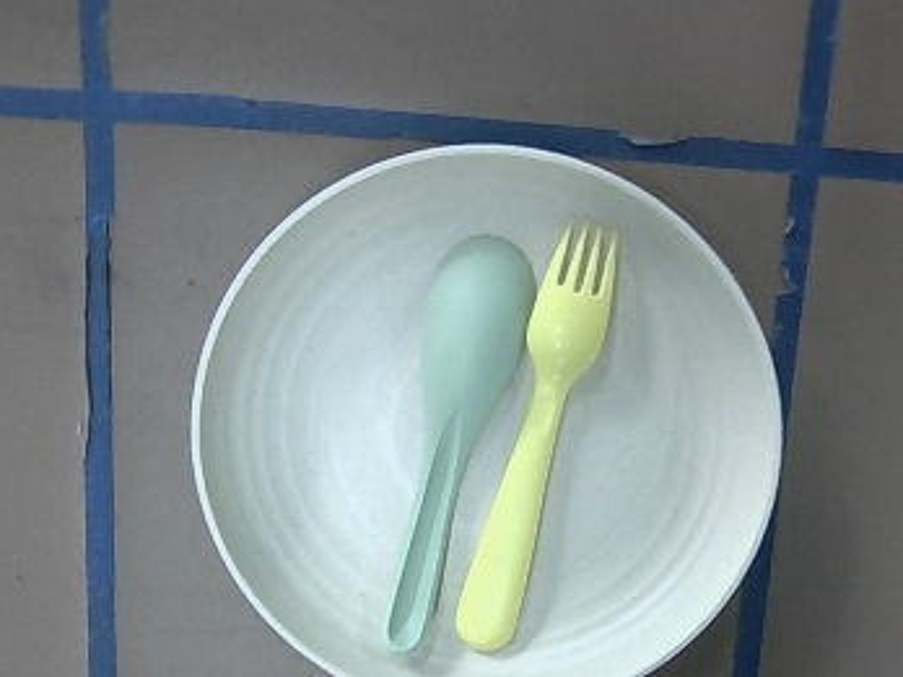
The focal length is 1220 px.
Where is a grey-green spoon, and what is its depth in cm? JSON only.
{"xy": [445, 408], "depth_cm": 41.3}
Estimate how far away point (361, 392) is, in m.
0.423
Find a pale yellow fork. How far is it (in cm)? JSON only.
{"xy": [535, 478], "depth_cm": 42.3}
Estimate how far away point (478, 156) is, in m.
0.389
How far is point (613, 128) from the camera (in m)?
0.407
